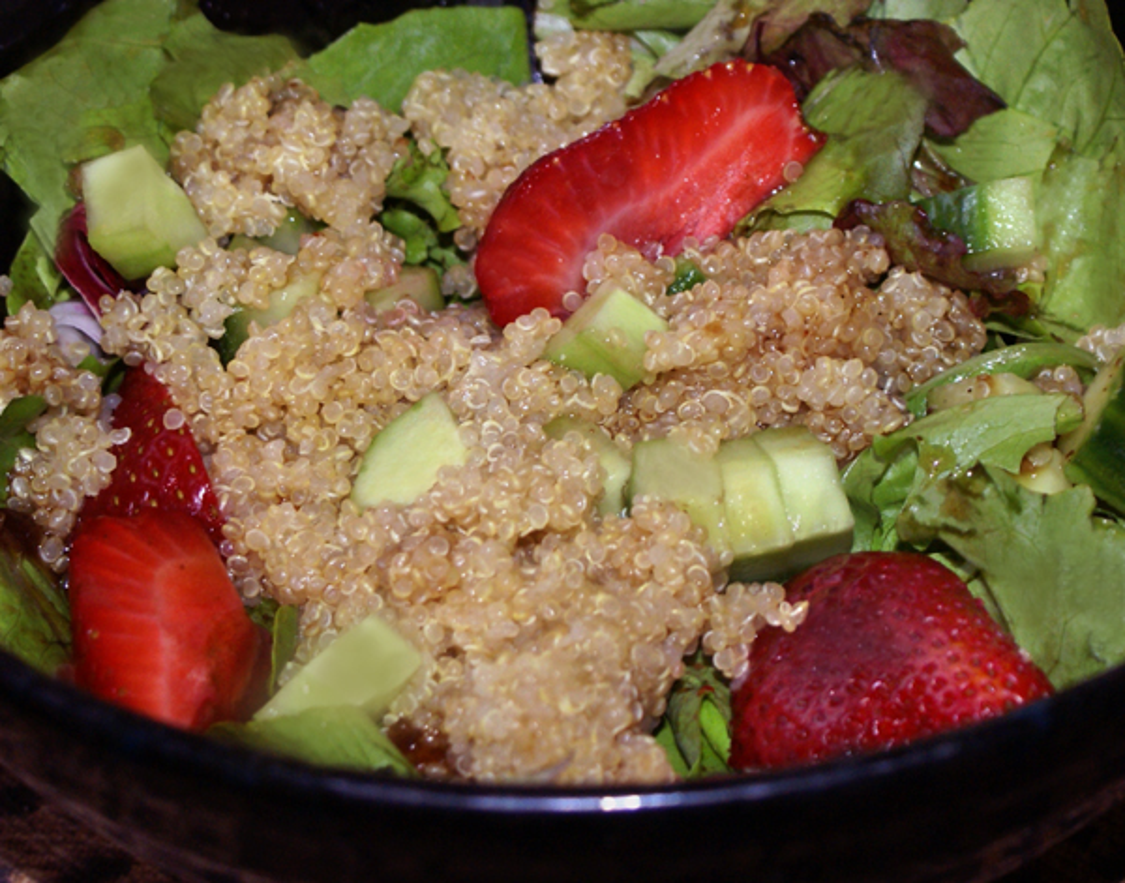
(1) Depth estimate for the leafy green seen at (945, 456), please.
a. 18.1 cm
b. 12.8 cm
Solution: a. 18.1 cm
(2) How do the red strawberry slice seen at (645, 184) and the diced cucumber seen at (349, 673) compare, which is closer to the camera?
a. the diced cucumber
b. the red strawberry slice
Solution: a. the diced cucumber
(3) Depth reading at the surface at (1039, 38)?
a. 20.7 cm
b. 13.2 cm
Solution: a. 20.7 cm
